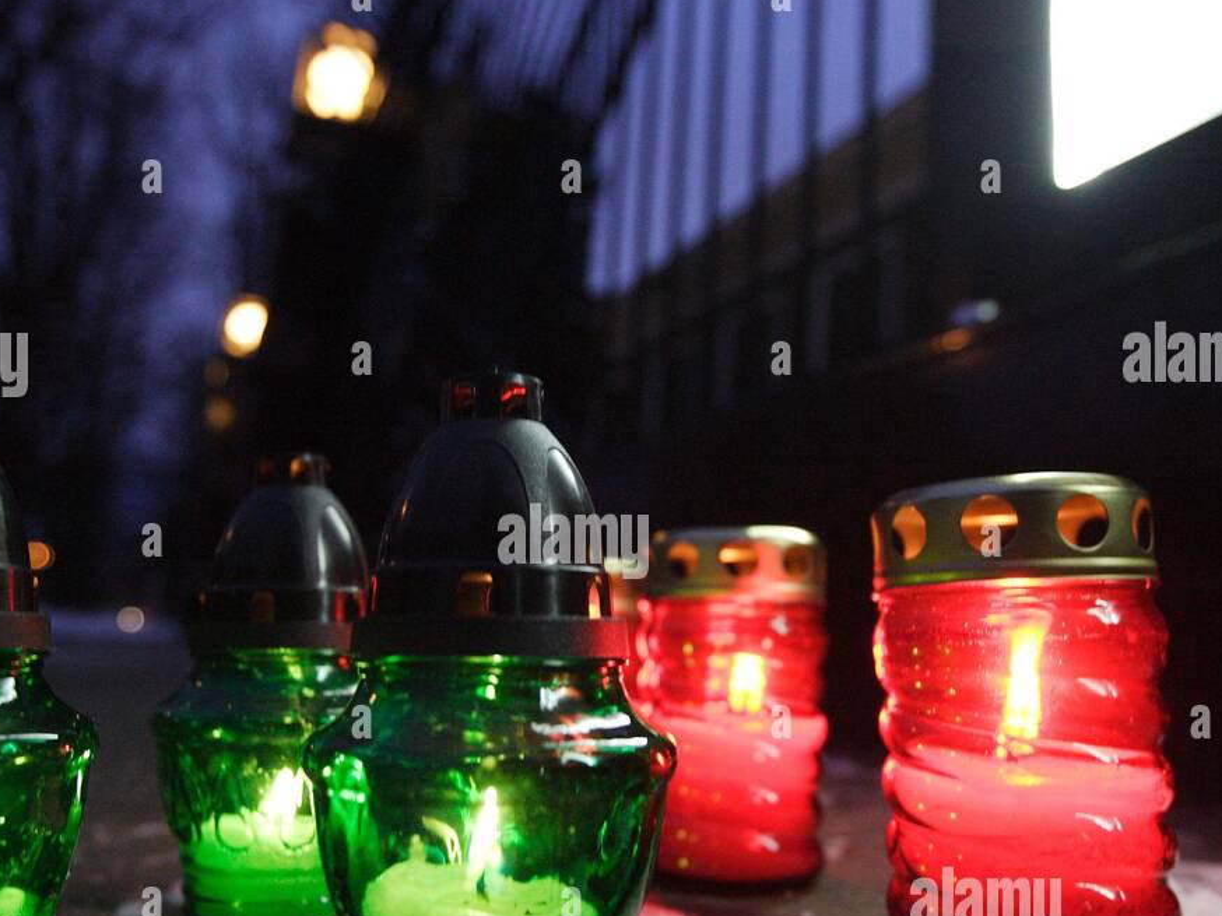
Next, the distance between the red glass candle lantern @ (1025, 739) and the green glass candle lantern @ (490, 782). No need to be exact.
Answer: Approximately 15 centimeters.
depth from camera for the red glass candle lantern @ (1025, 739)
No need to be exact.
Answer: Approximately 31 centimeters.
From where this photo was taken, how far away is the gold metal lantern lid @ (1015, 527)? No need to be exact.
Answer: Approximately 29 centimeters.
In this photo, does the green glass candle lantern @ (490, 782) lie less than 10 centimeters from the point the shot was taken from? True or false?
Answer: False.
